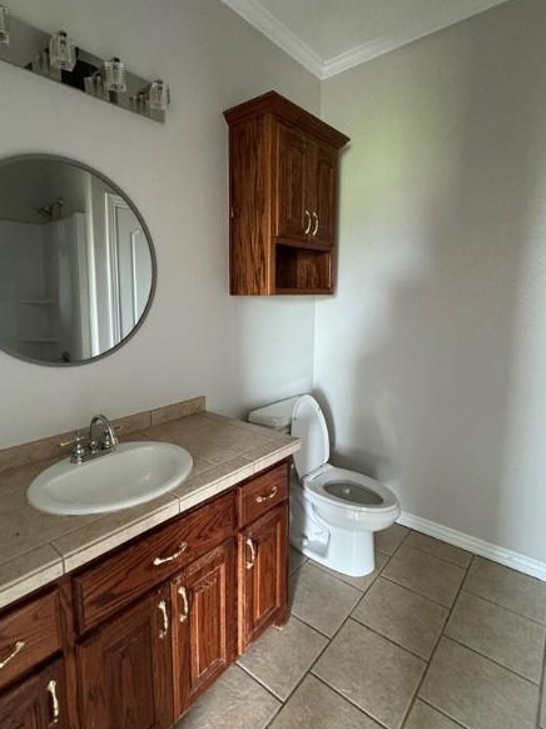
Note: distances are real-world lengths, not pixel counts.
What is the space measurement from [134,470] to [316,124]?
69.7 inches

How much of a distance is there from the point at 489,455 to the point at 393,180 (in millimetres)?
1522

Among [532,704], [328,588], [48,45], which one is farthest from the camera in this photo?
[328,588]

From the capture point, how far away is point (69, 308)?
124 cm

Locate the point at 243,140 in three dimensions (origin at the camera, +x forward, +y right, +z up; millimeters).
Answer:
(1680, -142, 1031)

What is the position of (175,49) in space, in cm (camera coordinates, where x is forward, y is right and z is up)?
(145, -40, 129)

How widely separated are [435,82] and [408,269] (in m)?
0.93

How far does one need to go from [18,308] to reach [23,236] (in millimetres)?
230

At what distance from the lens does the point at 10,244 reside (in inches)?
42.5

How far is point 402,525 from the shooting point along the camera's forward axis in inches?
93.5

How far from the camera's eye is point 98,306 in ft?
4.32

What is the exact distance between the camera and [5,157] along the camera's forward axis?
104cm

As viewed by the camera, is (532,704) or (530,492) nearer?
(532,704)

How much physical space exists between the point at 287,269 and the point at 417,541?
5.58 feet

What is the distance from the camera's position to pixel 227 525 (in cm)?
123

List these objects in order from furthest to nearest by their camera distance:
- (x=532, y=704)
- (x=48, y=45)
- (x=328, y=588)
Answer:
(x=328, y=588), (x=532, y=704), (x=48, y=45)

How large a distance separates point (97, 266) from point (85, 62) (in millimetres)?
667

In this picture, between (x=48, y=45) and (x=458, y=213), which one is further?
(x=458, y=213)

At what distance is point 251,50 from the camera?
1771 millimetres

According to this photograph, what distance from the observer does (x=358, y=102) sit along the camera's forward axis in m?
2.15

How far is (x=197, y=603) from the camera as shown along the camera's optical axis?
1170mm

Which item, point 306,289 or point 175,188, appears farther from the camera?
point 306,289

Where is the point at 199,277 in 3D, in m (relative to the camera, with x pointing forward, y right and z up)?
(1.68, -0.34, 0.40)
